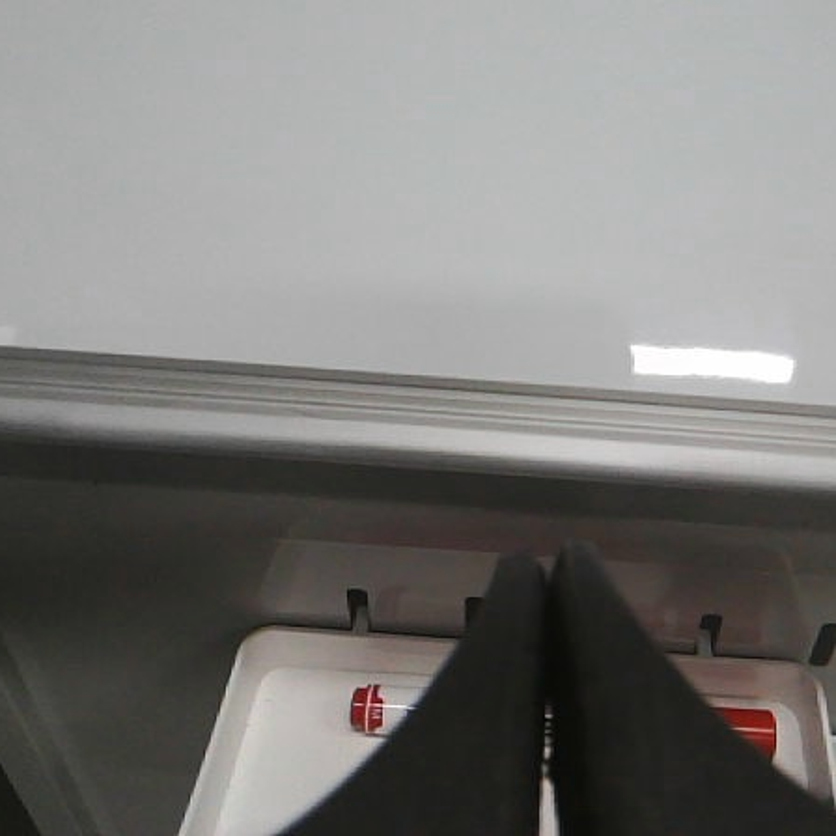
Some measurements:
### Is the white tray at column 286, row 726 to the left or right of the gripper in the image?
Left

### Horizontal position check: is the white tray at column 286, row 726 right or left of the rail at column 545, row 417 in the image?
Left

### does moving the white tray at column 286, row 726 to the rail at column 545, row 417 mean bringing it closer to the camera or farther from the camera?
Closer

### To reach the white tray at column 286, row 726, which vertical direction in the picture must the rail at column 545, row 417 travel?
Down

